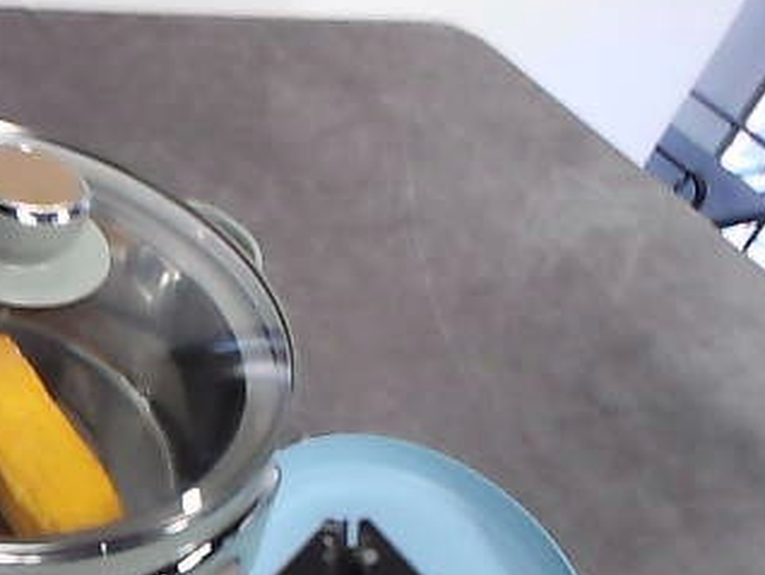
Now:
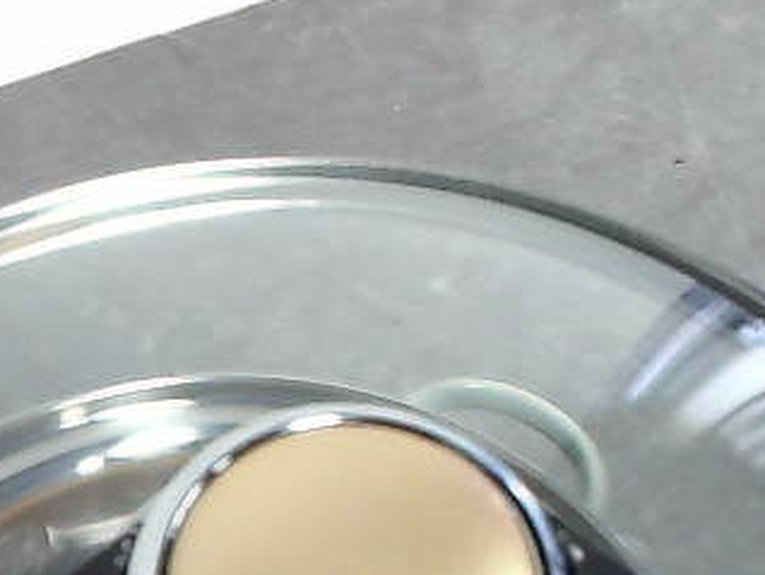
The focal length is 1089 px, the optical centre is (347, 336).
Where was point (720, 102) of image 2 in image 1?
[434, 174]
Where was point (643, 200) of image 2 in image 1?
[360, 215]
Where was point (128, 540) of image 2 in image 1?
moved
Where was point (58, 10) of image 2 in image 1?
out of view
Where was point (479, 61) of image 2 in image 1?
[269, 98]
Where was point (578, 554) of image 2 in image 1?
on the gripper
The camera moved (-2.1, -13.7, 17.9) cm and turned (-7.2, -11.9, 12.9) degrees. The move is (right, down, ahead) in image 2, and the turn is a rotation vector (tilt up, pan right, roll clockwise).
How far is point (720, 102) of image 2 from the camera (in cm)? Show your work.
Same point in image 1: (434, 174)
Lens distortion: small
Corrected for the turn = (434, 174) rotated by (7.2, 11.9, -12.9) degrees = (615, -20)
Parallax in y = -20 - 102 = -122 px
Pixels from centre = -20 - 336 = -356 px
Depth = (focal length * move down - pixels from centre * move ahead) / parallax = (1089 * (-13.7) - (-356) * 17.9) / (-122) = (-14919.3 - (-6372.4)) / (-122) = -8546.9 / (-122) = 70.1 cm
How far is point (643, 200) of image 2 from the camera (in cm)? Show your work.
Same point in image 1: (360, 215)
Lens distortion: small
Corrected for the turn = (360, 215) rotated by (7.2, 11.9, -12.9) degrees = (546, 44)
Parallax in y = 44 - 200 = -156 px
Pixels from centre = 44 - 336 = -292 px
Depth = (focal length * move down - pixels from centre * move ahead) / parallax = (1089 * (-13.7) - (-292) * 17.9) / (-156) = (-14919.3 - (-5226.8)) / (-156) = -9692.5 / (-156) = 62.1 cm
